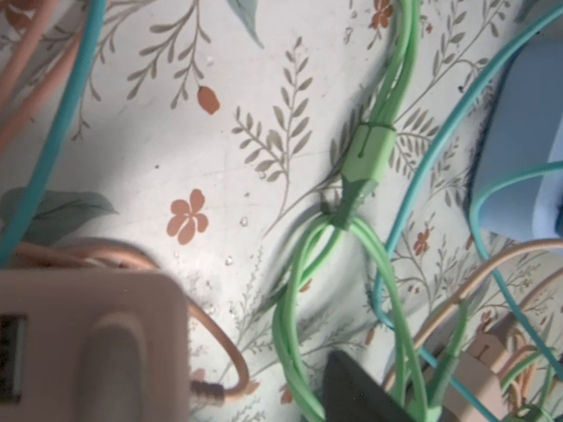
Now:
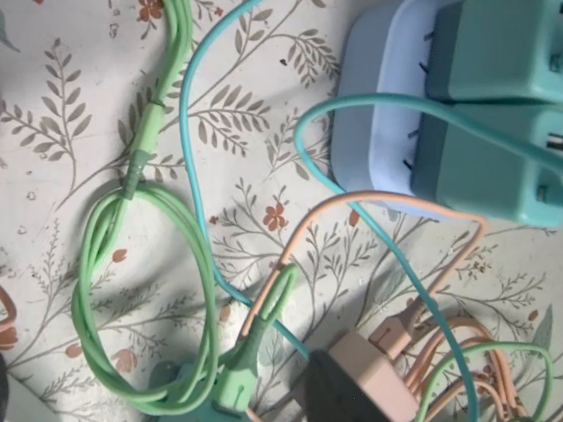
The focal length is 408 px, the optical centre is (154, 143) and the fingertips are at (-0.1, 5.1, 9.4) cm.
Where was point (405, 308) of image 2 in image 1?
[483, 322]
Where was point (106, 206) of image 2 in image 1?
[310, 234]
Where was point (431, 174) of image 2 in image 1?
out of view
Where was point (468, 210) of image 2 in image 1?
out of view
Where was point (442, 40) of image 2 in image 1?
out of view
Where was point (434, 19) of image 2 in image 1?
out of view
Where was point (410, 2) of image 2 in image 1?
out of view
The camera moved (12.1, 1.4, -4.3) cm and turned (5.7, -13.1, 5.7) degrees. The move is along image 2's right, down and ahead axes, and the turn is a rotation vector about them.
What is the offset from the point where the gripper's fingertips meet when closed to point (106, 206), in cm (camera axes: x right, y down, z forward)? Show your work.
Match in image 1: (310, 234)
Lens distortion: small
Corrected for the turn = (310, 234) rotated by (-5.7, 13.1, -5.7) degrees = (448, 269)
Disparity in x = 448 − 106 = 342 px
Pixels from centre = 448 − 154 = 294 px
Depth = (focal length × move right − pixels from centre × move ahead) / disparity = (408 × 12.1 − 294 × (-4.3)) / 342 = (4936.8 − (-1264.2)) / 342 = 6201 / 342 = 18.1 cm
Right of the camera ≈ -2.1 cm
Down from the camera ≈ 2.6 cm
From the fingertips = (right, down, depth) − fingertips = (-2.1, 2.6, 18.1) − (-0.1, 5.1, 9.4) = (-2.0, -2.5, 8.7) cm
Between the fingers? no
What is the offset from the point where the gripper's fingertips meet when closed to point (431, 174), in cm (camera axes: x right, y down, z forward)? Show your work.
Match in image 1: out of view, so can't triangulate
Depth ≈ 17.7 cm
Right of the camera = (x − centre x) × depth / focal length = (431 − 154) × 17.7 / 408 = 12.0 cm
Down from the camera = (y − centre y) × depth / focal length = (174 − 143) × 17.7 / 408 = 1.3 cm
From the fingertips = (right, down, depth) − fingertips = (12.0, 1.3, 17.7) − (-0.1, 5.1, 9.4) = (12.1, -3.8, 8.3) cm
Between the fingers? no
